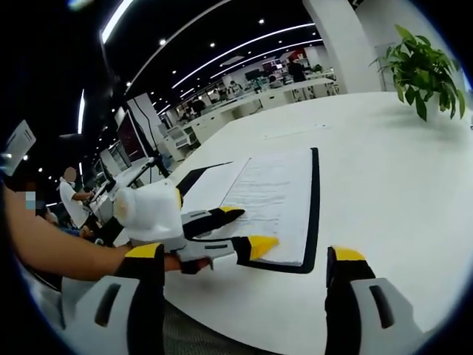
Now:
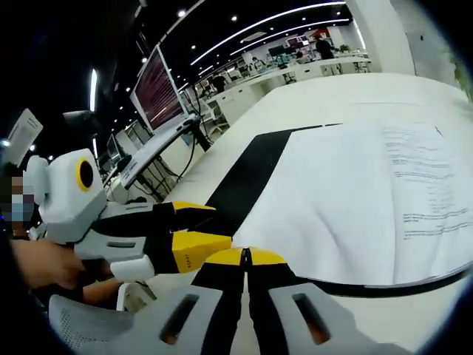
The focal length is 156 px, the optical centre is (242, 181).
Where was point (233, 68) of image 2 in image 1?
[213, 91]
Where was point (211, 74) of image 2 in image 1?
[192, 96]
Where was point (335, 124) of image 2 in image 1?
[231, 162]
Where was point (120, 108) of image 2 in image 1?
[106, 127]
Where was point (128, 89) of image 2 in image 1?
[113, 110]
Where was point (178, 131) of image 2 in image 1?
[142, 169]
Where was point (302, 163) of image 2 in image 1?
[196, 191]
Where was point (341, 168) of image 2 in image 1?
[208, 194]
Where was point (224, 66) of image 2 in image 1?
[205, 89]
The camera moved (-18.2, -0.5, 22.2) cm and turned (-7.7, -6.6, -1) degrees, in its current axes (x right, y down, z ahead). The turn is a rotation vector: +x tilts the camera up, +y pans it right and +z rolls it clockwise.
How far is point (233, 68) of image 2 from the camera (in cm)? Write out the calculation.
Match in image 1: (213, 91)
Lens distortion: too large to triangulate
Estimated depth ≈ 462.5 cm
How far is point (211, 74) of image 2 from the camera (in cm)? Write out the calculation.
Match in image 1: (192, 96)
Lens distortion: too large to triangulate
Estimated depth ≈ 461.8 cm
